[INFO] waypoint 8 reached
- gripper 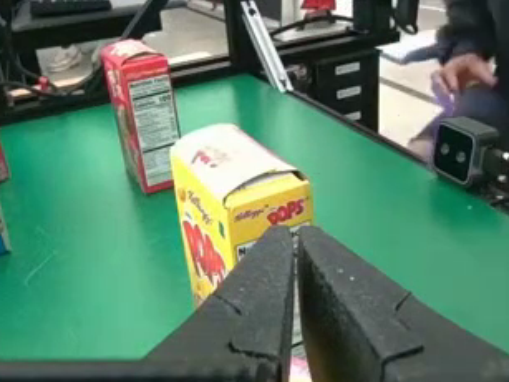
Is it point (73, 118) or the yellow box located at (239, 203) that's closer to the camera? The yellow box located at (239, 203), I think.
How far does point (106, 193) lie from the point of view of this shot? About 497mm.
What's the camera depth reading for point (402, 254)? It's about 380mm away.
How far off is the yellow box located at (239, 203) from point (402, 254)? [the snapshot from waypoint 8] 200mm or so.
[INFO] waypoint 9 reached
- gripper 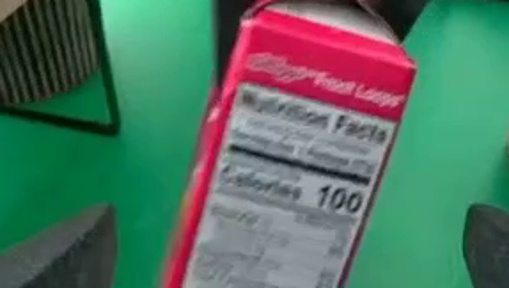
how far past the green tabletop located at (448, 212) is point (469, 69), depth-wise Depth difference is 116mm.
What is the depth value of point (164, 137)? Its depth is about 406mm.
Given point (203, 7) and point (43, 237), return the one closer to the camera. Point (43, 237), it seems.
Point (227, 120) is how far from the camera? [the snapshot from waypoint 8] Point (227, 120) sits about 629mm away.
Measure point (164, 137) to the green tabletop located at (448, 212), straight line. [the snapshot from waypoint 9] Estimated: 195mm.
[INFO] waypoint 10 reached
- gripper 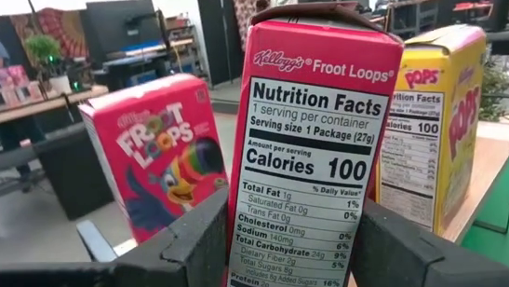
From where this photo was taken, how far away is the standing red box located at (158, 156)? About 187mm from the camera.
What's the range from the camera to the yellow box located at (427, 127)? The depth is 169mm.
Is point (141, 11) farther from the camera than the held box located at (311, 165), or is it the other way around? That's point (141, 11).
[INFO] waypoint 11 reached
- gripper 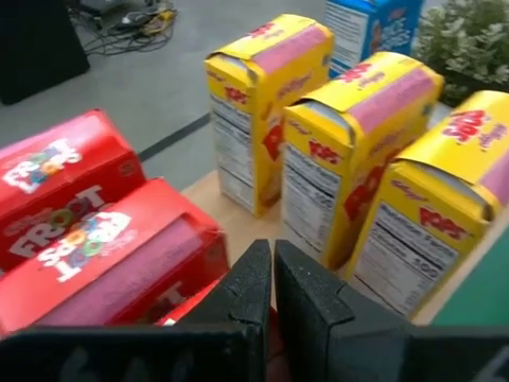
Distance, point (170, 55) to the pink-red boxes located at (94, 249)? I get 2534mm.
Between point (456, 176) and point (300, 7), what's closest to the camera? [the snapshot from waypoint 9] point (300, 7)
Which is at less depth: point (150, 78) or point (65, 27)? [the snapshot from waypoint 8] It's point (150, 78).
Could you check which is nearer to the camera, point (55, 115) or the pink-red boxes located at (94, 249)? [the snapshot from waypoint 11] The closer one is the pink-red boxes located at (94, 249).
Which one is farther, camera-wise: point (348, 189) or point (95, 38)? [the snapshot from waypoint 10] Point (95, 38) is farther.
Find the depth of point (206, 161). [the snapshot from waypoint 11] Maybe 1704mm.
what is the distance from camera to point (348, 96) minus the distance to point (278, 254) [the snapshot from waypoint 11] 60mm farther.
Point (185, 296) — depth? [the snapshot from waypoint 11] It's 120mm away.
